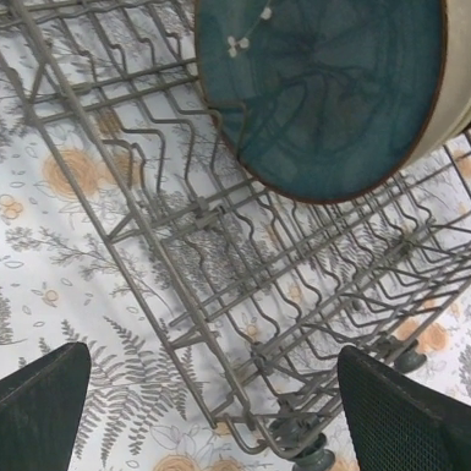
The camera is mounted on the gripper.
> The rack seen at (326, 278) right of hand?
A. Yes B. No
A. Yes
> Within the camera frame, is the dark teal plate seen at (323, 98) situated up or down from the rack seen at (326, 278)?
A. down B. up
B. up
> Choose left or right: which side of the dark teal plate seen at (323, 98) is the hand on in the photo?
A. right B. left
B. left
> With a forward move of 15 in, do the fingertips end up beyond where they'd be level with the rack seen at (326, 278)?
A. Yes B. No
A. Yes
